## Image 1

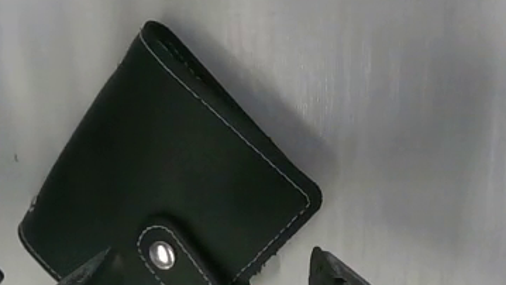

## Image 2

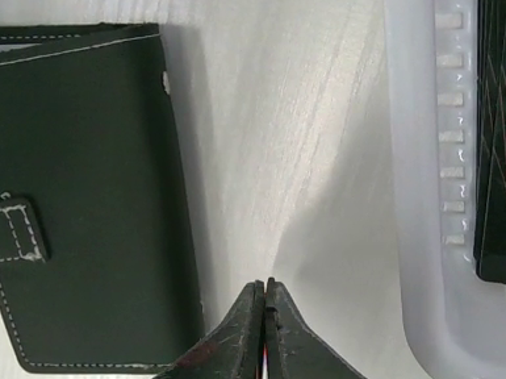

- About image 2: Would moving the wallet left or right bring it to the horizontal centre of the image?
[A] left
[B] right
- B
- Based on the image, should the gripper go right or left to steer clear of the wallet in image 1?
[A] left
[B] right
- B
